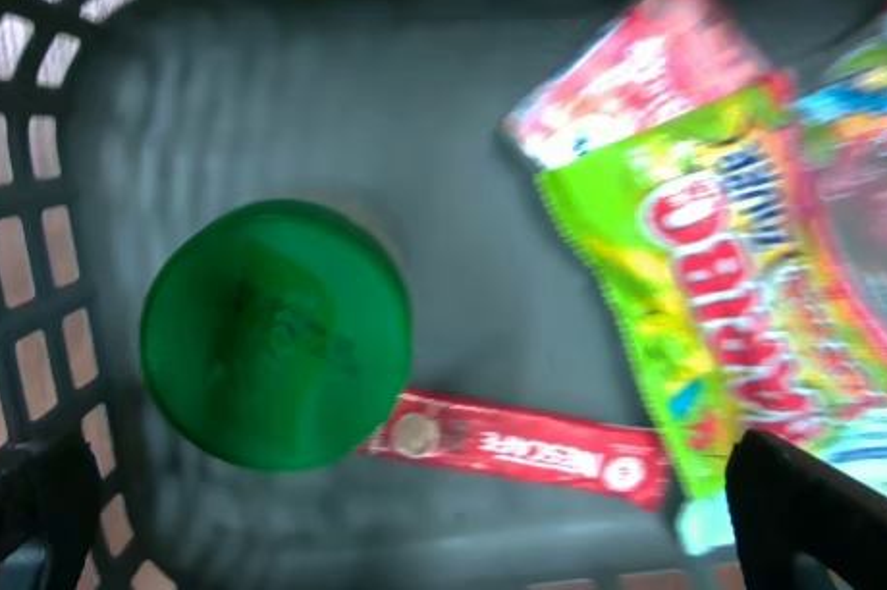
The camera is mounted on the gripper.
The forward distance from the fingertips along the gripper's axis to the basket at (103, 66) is 14.6 cm.
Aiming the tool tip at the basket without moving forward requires 10.7 cm left and 3.3 cm up.
